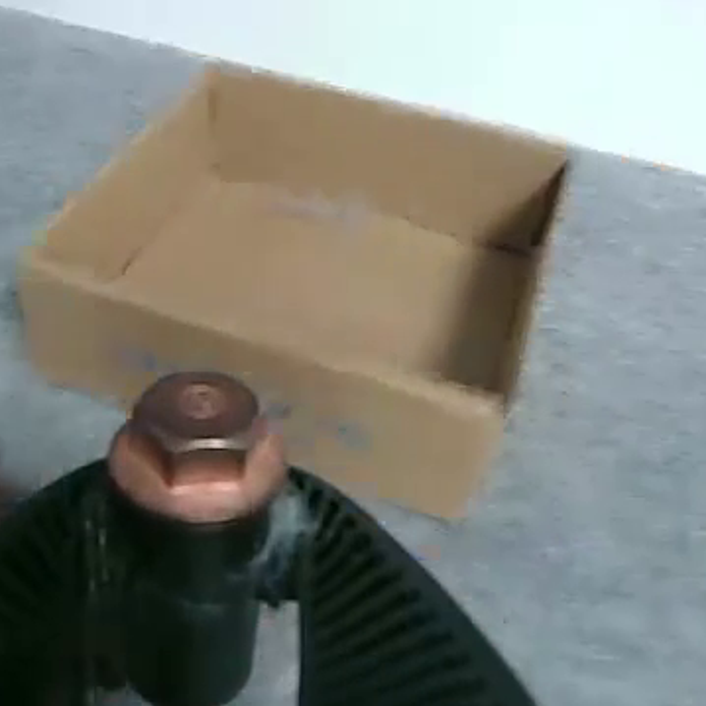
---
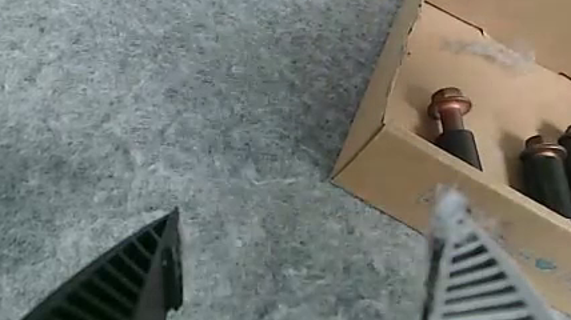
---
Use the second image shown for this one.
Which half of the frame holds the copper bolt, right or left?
right
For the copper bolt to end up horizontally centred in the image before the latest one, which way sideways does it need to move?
right
